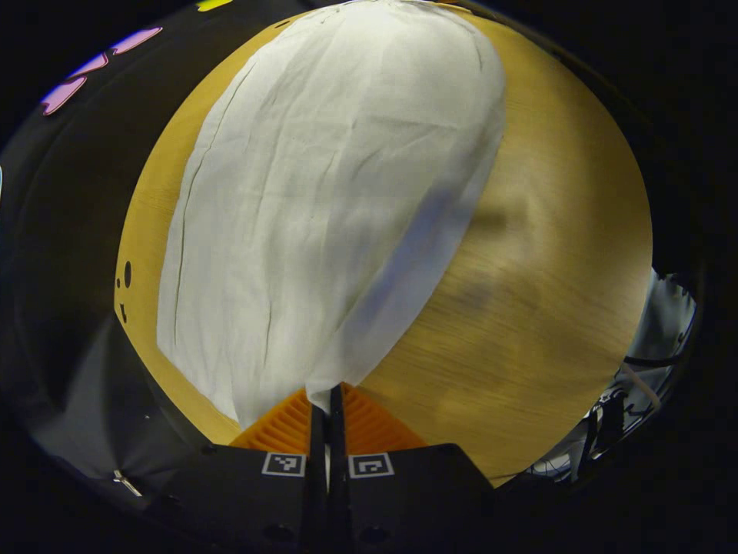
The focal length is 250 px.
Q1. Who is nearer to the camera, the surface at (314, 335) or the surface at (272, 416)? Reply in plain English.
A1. Between the surface at (272, 416) and the surface at (314, 335), the nearer to the camera turns out to be the surface at (272, 416).

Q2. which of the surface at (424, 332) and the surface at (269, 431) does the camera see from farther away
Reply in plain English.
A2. Measured from the camera, the farther of the surface at (424, 332) and the surface at (269, 431) is the surface at (424, 332).

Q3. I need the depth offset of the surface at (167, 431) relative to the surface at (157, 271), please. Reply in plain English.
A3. Along the optical axis, the surface at (167, 431) is offset behind the surface at (157, 271) by 4.8 in.

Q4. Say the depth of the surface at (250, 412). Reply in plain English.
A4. From the lens, the surface at (250, 412) is about 5.9 in away.

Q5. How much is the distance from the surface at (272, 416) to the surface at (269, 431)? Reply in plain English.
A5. The distance separating the surface at (272, 416) and the surface at (269, 431) is roughly 0.6 in.

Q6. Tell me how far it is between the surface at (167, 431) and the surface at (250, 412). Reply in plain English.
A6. The surface at (250, 412) lies at a distance from the surface at (167, 431) of about 23.4 in.

